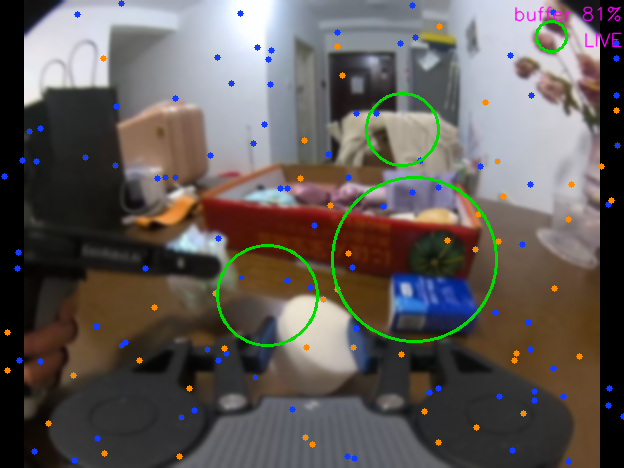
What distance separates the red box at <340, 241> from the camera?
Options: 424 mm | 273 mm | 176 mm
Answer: 273 mm
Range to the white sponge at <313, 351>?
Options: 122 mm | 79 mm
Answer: 122 mm
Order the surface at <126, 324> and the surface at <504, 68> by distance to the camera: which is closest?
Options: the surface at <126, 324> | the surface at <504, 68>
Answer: the surface at <126, 324>
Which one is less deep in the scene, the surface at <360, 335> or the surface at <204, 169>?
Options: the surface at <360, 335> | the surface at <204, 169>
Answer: the surface at <360, 335>
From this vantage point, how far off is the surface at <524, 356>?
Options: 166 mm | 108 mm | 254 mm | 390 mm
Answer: 166 mm
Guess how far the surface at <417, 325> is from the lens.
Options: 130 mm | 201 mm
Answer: 201 mm
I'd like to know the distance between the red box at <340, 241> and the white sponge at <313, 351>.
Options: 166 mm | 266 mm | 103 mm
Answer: 166 mm
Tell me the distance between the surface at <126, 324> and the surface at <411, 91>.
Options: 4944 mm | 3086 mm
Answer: 3086 mm
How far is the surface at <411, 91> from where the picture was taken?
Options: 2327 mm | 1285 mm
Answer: 2327 mm
